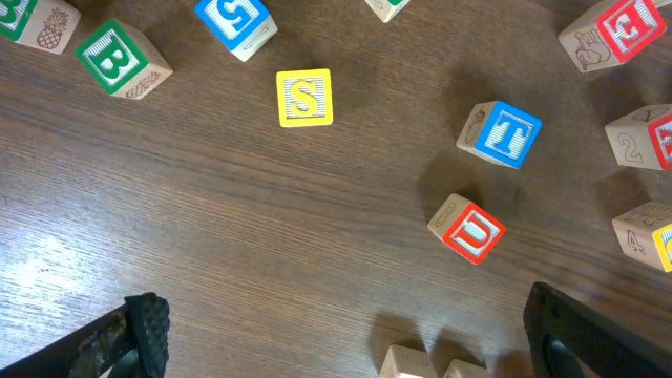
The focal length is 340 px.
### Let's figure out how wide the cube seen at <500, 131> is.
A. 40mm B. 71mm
A

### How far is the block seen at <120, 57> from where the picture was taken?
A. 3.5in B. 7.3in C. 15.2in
B

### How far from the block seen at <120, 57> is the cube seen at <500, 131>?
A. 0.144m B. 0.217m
B

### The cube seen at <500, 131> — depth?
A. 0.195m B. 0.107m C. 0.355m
A

